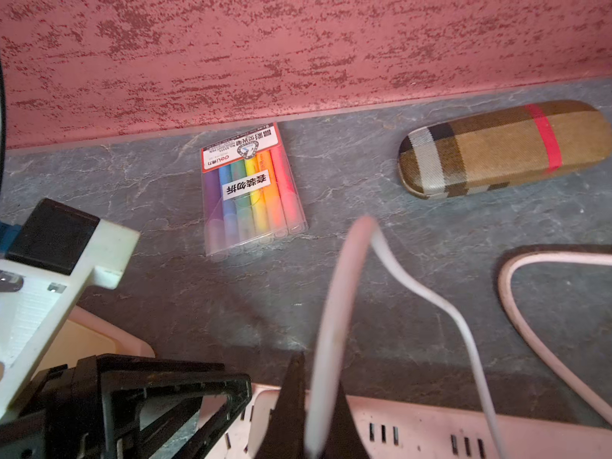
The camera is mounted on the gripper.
Between the pink power strip at (x=458, y=433) and the spot at pixel (x=137, y=94), which is further from where the shot was taken?
=> The spot at pixel (x=137, y=94).
Say the depth of the spot at pixel (x=191, y=386). I need it in cm. A rough figure will do.
=> Approximately 14 centimetres.
Need to know the nearer one: the marker pack at (x=252, y=190) or the spot at pixel (x=473, y=82).
=> The marker pack at (x=252, y=190).
depth from camera for the spot at pixel (x=568, y=243)
I need it in cm. A rough figure will do.
=> Approximately 20 centimetres.
